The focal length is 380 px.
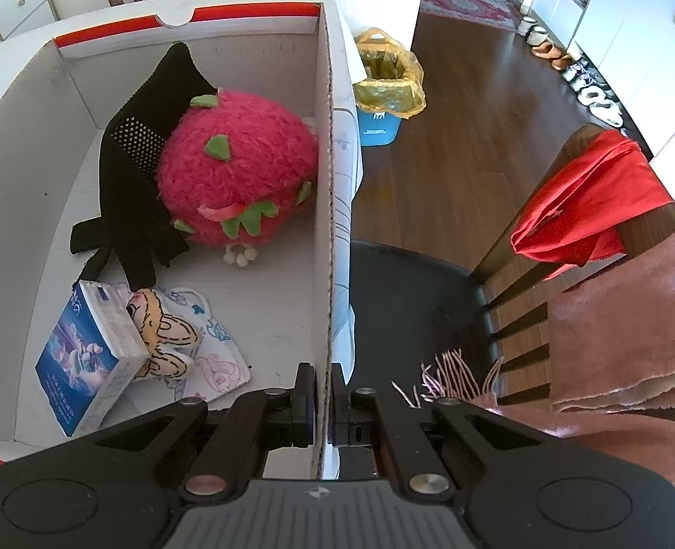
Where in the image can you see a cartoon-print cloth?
(203, 351)

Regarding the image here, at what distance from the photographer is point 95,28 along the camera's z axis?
187mm

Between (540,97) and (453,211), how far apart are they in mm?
1008

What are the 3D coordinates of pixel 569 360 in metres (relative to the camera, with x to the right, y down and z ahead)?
(0.249, 0.089, 0.345)

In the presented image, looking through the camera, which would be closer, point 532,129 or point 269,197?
point 269,197

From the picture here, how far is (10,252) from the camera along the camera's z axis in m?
0.181

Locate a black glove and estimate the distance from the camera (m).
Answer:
(134, 181), 0.187 m

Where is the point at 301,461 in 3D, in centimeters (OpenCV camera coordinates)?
(-1.7, 9.1, 16.9)

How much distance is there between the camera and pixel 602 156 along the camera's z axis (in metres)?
0.305

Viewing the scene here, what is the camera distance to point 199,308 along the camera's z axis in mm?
213

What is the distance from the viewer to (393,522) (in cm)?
4.6

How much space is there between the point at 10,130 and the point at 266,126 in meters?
0.177

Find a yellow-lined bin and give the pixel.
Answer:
[387,79]

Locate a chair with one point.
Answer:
(651, 232)

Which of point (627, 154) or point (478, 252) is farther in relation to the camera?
point (478, 252)

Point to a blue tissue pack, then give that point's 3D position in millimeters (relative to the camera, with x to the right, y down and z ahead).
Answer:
[83, 355], at (-120, 38, 149)

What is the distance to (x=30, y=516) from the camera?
0.034 m

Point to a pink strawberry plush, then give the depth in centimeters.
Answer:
(240,171), 17.6 centimeters

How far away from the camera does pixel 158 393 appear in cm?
19.0

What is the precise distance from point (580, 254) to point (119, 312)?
0.434 metres

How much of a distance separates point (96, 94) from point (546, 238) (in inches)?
18.42

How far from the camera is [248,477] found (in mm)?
58

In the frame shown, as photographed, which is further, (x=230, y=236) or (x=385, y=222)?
(x=385, y=222)
